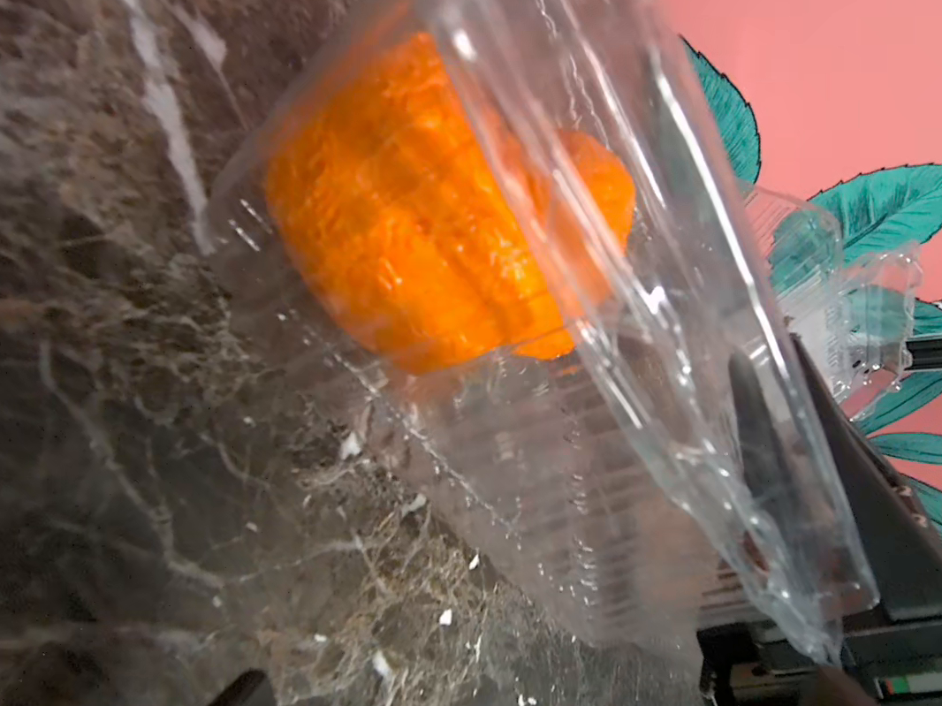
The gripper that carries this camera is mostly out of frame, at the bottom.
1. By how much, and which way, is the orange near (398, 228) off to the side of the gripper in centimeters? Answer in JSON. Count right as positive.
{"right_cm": -2.1}
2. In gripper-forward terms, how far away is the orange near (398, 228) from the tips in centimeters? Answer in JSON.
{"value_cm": 2.9}
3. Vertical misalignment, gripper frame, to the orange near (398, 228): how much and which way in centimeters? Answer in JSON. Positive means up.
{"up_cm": 6.4}
